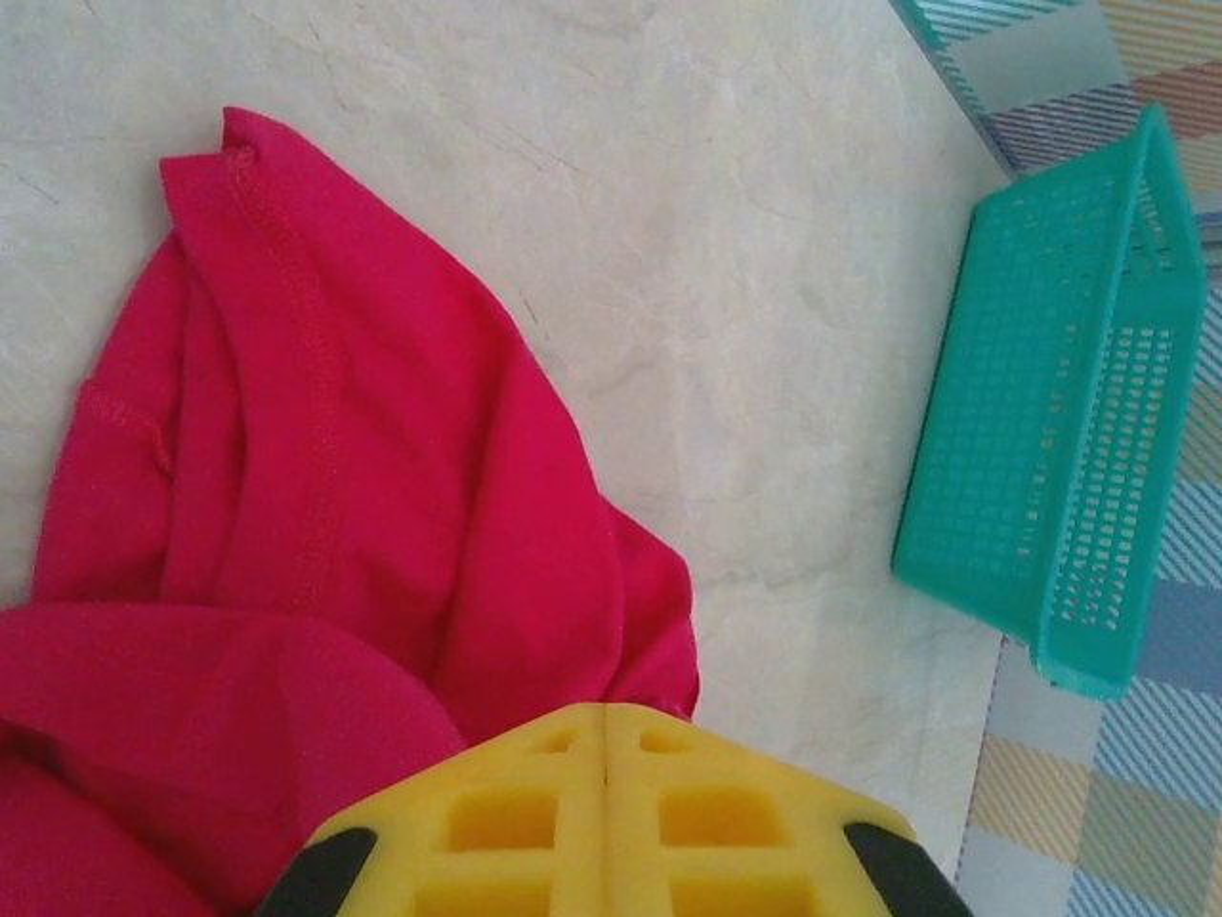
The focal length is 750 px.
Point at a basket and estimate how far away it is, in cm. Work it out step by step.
Location: (1051, 438)
Endpoints: (1010, 633), (1108, 146)
Span in the image = √((1108 - 1010)² + (633 - 146)²) = 497 px
Real span ≈ 30.0 cm
Distance = focal length · real span / span in the image = 750 · 30.0 / 497 = 45.3 cm
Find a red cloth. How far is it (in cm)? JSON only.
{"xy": [337, 554], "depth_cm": 20.6}
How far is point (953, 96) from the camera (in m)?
0.499
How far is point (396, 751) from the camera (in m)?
0.182
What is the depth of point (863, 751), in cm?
50.4
